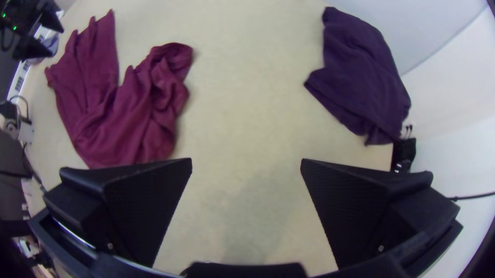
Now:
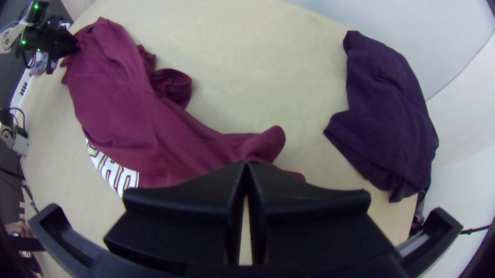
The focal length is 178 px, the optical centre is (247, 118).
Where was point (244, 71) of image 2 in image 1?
[239, 39]
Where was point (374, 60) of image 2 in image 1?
[347, 30]
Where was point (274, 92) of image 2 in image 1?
[263, 54]
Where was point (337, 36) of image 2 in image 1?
[317, 11]
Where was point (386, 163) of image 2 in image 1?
[358, 110]
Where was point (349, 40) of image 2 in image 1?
[327, 15]
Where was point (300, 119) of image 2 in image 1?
[284, 74]
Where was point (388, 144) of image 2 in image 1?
[358, 95]
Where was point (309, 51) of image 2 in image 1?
[292, 23]
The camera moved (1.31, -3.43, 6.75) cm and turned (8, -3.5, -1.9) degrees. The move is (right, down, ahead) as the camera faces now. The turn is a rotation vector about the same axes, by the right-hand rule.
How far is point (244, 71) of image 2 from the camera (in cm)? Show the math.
Same point in image 1: (239, 39)
Lens distortion: too large to triangulate
Estimated depth ≈ 27.1 cm
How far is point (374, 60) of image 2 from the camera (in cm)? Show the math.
Same point in image 1: (347, 30)
Lens distortion: too large to triangulate
Estimated depth ≈ 24.8 cm
